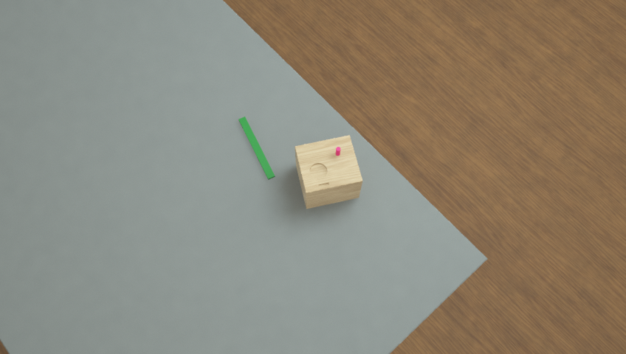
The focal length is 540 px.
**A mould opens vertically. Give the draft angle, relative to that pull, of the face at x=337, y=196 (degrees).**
0 degrees

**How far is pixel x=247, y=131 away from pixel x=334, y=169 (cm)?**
21cm

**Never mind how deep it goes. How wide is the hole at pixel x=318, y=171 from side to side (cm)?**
3cm

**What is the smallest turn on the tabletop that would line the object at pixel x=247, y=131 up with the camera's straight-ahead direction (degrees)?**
27 degrees

